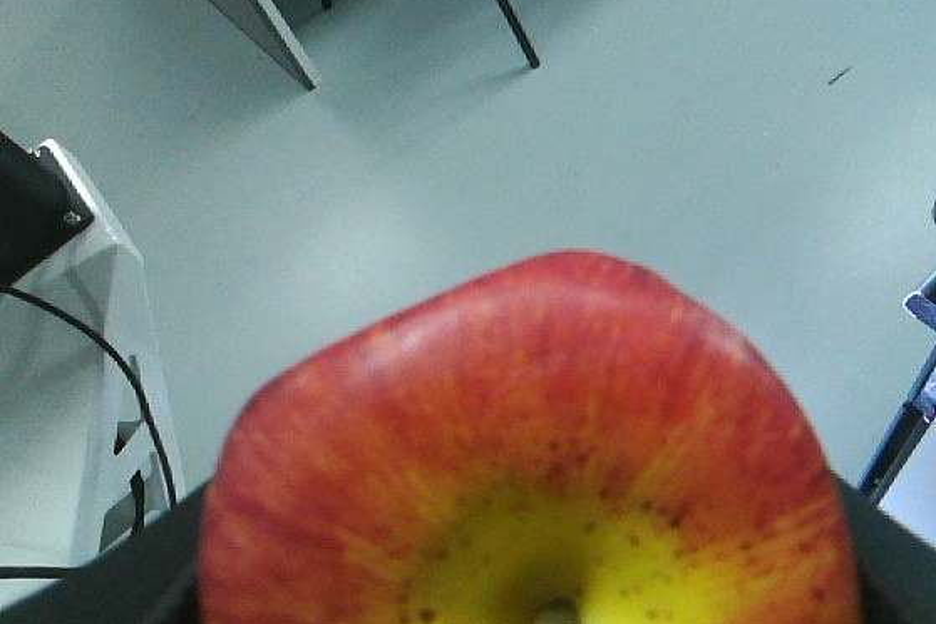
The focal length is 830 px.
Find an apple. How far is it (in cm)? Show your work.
Position in the image: (545, 492)
Opposite edges: (213, 480), (834, 480)
Size in pixels = 834 − 213 = 621 px
True size ≈ 6.2 cm
Depth = focal length × true size / size in pixels = 830 × 6.2 / 621 = 8.3 cm
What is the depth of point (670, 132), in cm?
138.1
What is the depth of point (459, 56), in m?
1.560
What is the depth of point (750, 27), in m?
1.459
